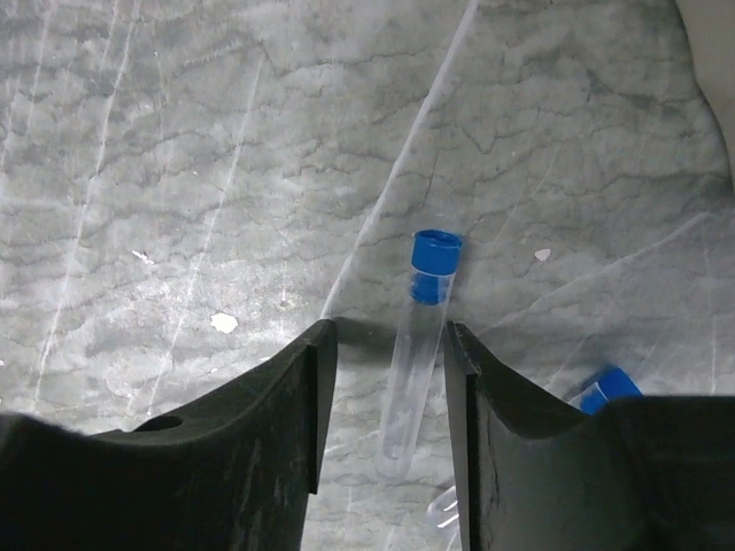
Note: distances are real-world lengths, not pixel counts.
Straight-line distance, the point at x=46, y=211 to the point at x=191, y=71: 6.0 cm.
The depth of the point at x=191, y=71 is 13.1 cm.
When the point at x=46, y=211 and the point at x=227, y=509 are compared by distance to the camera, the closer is the point at x=227, y=509.
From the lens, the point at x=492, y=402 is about 8.4 cm away.
